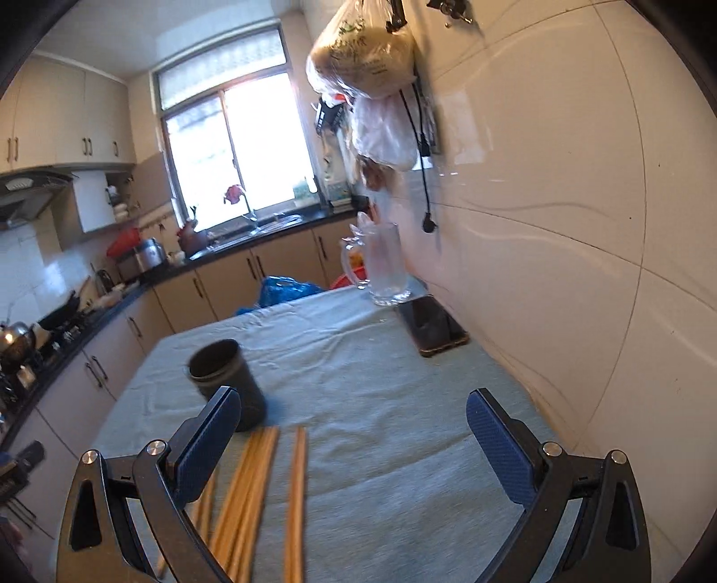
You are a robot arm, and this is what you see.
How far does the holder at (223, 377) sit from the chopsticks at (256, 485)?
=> 126 millimeters
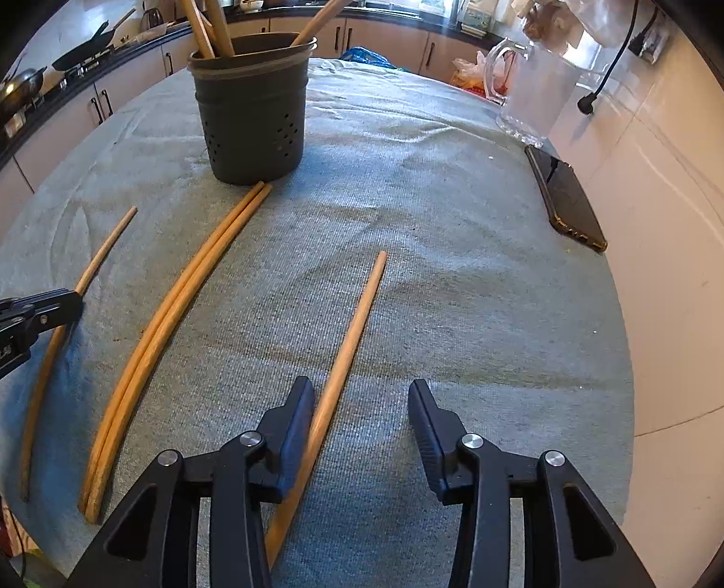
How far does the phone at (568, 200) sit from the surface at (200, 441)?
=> 371 millimeters
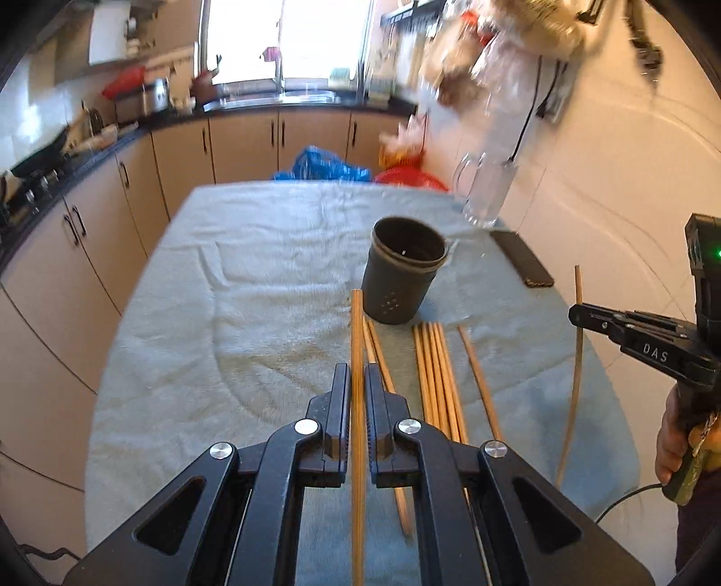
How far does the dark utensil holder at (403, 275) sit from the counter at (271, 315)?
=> 157 millimeters
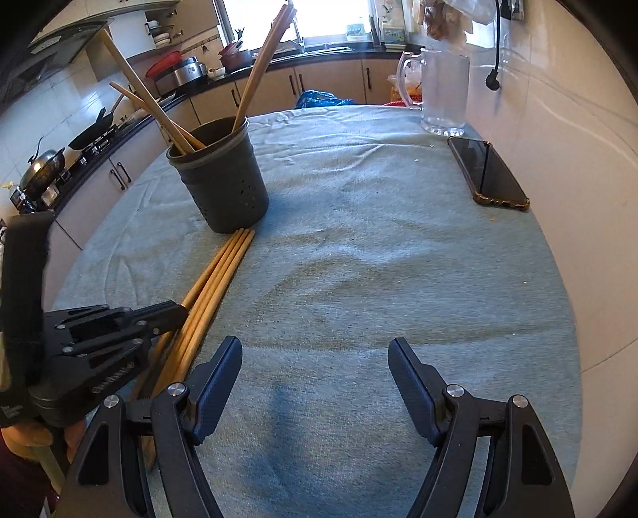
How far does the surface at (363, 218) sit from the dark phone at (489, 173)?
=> 190 millimeters
